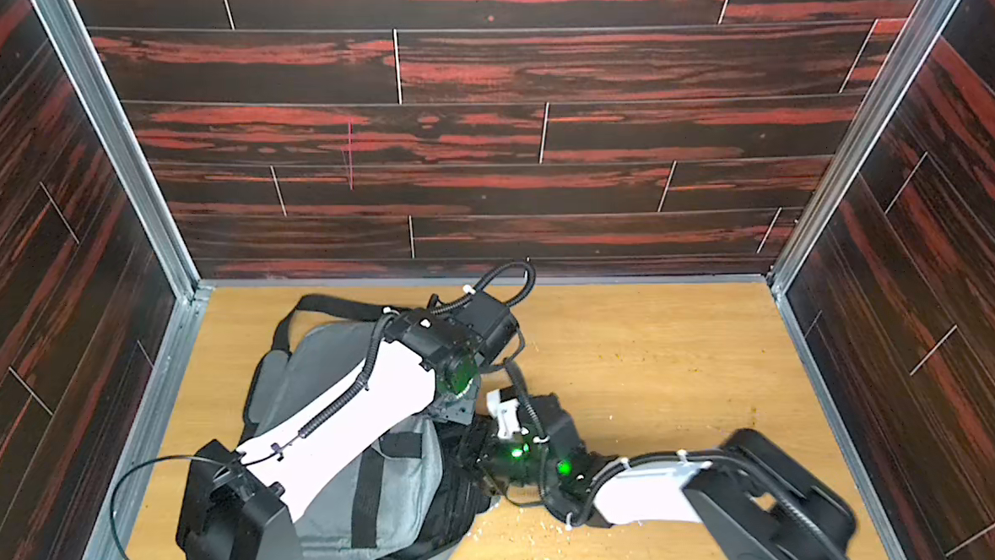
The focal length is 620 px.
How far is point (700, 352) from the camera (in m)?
1.12
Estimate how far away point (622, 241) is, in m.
1.15
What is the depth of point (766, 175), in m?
1.07
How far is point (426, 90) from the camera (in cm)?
93.2
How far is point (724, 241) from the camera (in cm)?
118.6
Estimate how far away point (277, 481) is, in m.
0.47
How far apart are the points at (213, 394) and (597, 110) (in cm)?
79.0
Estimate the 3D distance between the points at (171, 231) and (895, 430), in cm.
126.3
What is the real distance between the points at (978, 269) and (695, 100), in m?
0.44
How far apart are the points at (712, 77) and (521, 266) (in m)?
0.48
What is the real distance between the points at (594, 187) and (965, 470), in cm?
66.3
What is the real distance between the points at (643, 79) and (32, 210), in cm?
87.2
